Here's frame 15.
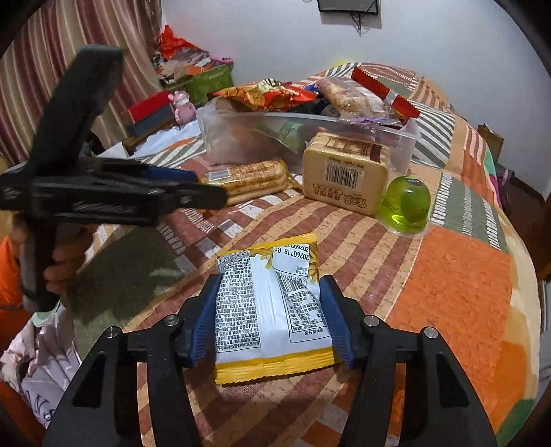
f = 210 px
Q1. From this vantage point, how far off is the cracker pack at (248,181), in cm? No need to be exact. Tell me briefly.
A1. Approximately 19 centimeters.

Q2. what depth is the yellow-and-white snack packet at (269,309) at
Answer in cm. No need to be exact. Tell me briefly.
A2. 10 centimeters, roughly.

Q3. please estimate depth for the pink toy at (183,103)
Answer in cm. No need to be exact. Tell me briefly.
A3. About 92 centimeters.

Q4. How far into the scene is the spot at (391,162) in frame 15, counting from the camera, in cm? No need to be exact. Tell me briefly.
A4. Around 17 centimeters.

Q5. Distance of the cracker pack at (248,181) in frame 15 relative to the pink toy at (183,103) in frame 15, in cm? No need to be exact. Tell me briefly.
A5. 105 centimeters or so.

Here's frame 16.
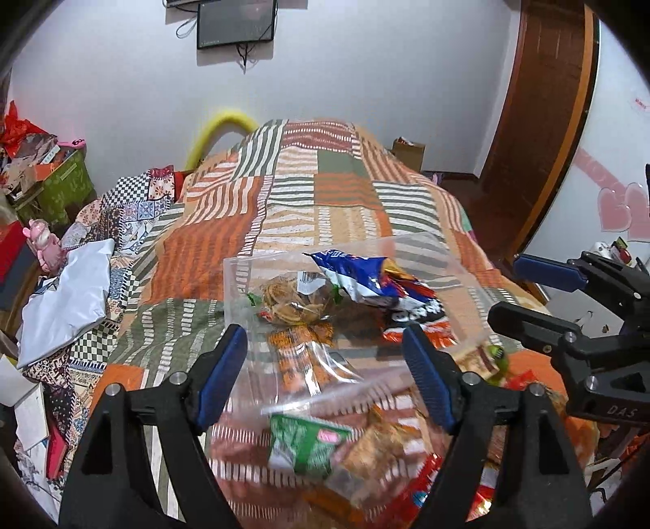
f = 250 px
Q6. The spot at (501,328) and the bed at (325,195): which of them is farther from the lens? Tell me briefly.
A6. The more distant is the bed at (325,195).

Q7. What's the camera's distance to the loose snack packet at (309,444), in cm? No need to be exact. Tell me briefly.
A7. Somewhere near 14 centimeters.

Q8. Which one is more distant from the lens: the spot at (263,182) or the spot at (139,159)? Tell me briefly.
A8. I think the spot at (139,159).

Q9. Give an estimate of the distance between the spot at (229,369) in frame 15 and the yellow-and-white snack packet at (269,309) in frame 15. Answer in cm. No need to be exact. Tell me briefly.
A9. Looks like 4 centimeters.

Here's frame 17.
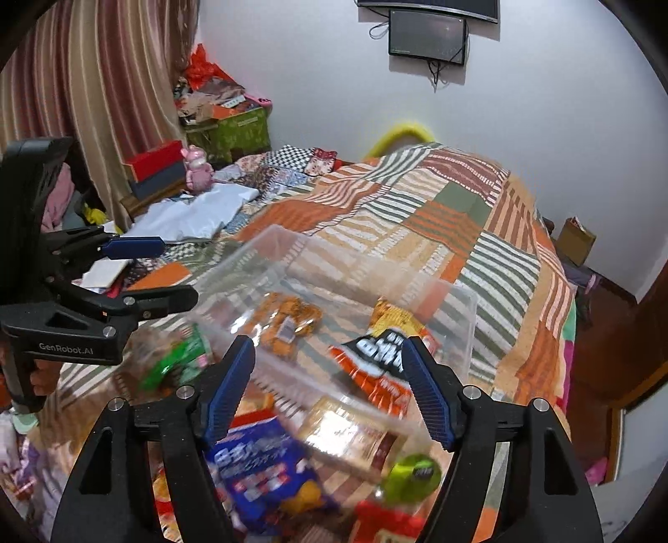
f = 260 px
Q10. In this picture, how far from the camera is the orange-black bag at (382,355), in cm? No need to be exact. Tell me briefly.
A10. I'd say 20 centimeters.

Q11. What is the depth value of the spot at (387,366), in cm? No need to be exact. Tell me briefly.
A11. Roughly 20 centimeters from the viewpoint.

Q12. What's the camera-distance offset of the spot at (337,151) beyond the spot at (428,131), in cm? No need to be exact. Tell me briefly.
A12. I'd say 35 centimeters.

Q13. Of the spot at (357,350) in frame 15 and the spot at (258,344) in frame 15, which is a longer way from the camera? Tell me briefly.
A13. I'd go with the spot at (258,344) in frame 15.

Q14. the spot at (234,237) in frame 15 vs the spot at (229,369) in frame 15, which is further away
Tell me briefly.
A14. Looks like the spot at (234,237) in frame 15.

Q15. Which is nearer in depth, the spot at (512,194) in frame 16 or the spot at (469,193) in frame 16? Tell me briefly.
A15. the spot at (512,194) in frame 16

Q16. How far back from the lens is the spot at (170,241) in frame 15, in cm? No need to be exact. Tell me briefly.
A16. Estimated at 17 centimeters.

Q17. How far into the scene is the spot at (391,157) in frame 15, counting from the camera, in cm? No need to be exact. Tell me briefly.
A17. The camera is 16 centimeters from the spot at (391,157) in frame 15.

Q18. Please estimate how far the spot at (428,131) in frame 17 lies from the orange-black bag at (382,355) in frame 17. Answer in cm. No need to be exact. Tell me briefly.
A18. Roughly 141 centimeters.

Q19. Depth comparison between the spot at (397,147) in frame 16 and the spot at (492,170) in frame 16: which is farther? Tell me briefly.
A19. That would be the spot at (492,170) in frame 16.

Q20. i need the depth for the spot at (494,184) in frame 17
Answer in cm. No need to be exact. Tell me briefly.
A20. It's 47 centimeters away.

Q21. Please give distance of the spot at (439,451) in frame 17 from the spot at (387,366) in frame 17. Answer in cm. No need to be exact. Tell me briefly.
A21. approx 10 centimeters

